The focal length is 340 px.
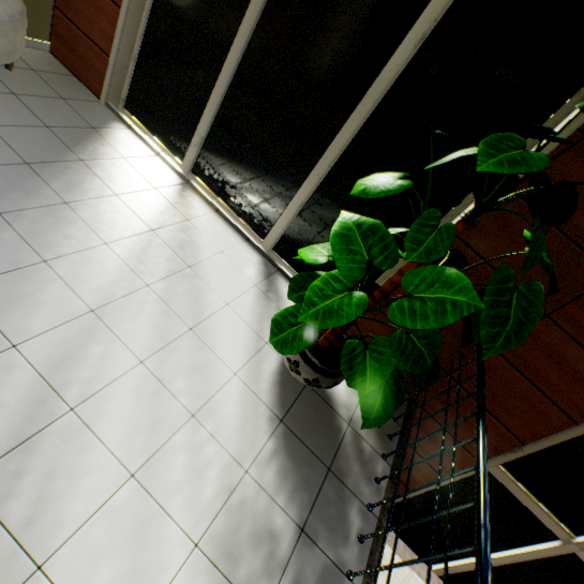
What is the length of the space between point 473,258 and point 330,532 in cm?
241

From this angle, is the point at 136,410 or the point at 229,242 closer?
the point at 136,410

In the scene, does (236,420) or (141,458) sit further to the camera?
(236,420)

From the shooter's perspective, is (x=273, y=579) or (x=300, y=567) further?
(x=300, y=567)

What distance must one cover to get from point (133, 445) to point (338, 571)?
1.49m

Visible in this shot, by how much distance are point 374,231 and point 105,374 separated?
1.86 m

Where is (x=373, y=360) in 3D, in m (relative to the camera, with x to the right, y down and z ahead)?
(0.49, 0.42, 2.12)

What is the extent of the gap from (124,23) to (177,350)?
142 inches

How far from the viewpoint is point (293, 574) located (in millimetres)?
1962

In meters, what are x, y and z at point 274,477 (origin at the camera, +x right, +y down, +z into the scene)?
(-0.12, 1.25, 2.28)

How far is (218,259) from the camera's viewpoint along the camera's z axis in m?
3.43

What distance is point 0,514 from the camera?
1.43 meters

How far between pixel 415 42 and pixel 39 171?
3243 millimetres

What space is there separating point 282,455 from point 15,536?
1.52 metres

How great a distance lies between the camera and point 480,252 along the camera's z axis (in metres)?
2.99

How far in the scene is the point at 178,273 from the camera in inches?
118

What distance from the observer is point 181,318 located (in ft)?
8.84

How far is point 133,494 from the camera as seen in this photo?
1761 millimetres

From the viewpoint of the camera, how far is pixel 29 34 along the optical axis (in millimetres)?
3916

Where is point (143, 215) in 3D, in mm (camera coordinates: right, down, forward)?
(-1430, -727, 3220)

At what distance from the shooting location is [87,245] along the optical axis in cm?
262

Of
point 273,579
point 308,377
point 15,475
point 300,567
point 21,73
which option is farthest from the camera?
point 21,73

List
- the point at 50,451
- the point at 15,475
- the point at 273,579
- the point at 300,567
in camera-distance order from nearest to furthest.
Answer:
the point at 15,475 < the point at 50,451 < the point at 273,579 < the point at 300,567
